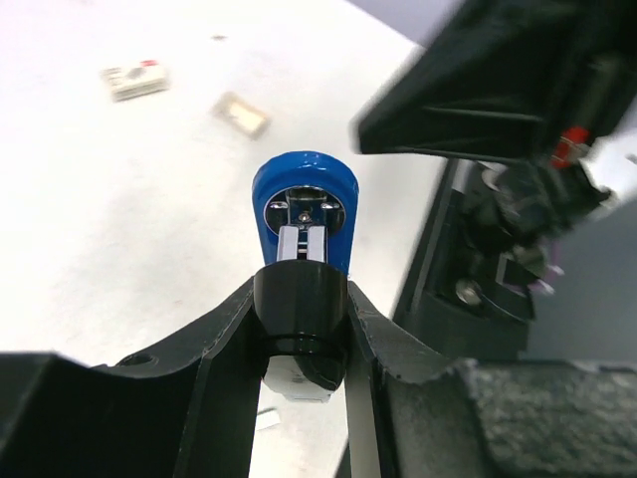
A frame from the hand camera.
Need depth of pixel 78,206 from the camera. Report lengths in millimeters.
I'd say 352 mm.
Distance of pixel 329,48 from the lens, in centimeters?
It's roughly 50.9 cm from the lens.
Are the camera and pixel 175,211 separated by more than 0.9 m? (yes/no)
No
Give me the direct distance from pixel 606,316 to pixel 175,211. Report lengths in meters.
approx 0.537 m
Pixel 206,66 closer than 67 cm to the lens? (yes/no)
Yes
